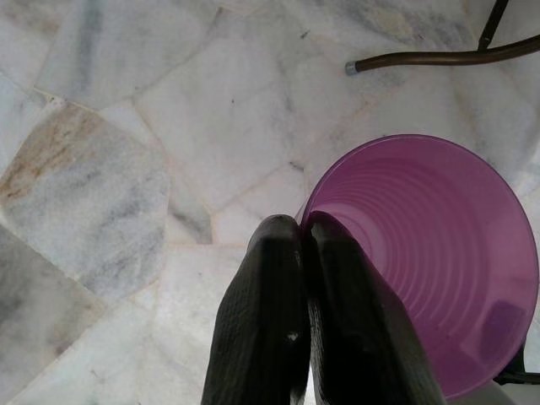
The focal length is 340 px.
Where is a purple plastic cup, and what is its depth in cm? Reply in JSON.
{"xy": [437, 221], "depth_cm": 13.4}
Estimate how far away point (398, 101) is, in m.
0.69
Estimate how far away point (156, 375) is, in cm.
67.3
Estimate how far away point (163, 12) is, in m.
0.79
